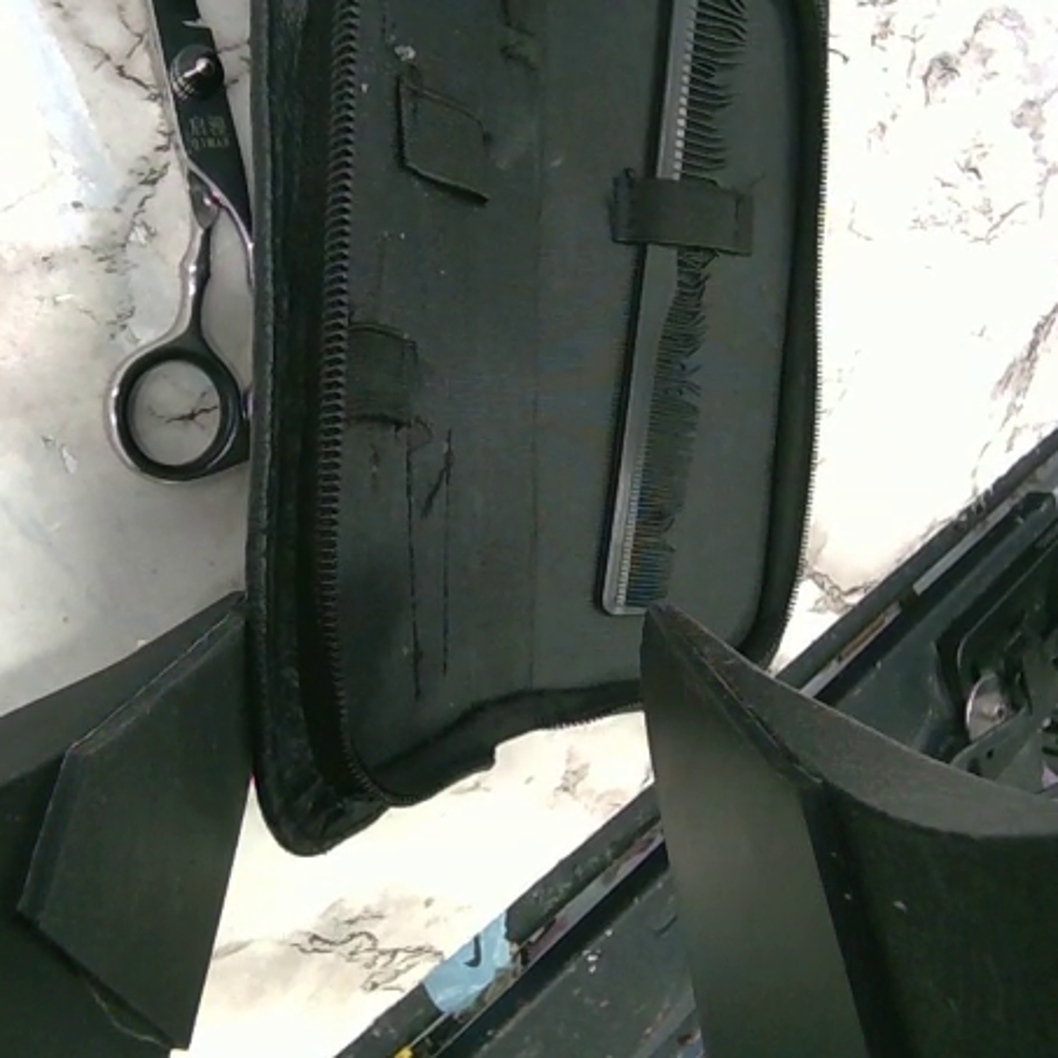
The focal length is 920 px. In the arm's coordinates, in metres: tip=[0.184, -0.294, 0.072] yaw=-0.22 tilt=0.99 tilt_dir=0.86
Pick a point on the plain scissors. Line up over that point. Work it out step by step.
Plain scissors: pixel (192, 75)
Spot straight below the gripper: (371, 609)
Gap right in the picture ≈ -0.024 m
Gap up in the picture ≈ 0.100 m
Picture right, in the arm's axes = (cos(yaw), sin(yaw)) = (cos(-0.22), sin(-0.22)) = (0.976, -0.218)
Picture up, in the arm's axes = (-sin(yaw), cos(yaw)) = (0.218, 0.976)
Move = gap right * picture right + gap up * picture up = -0.024 * (0.976, -0.218) + 0.100 * (0.218, 0.976) = (-0.002, 0.103) m
Goal = tip + move = (0.184, -0.294) + (-0.002, 0.103) = (0.182, -0.191) m
Length of the move = sqrt((-0.002)^2 + 0.103^2) = 0.103 m
Lined up before moving (within 0.02 m)? 0.103 >= 0.02, so no
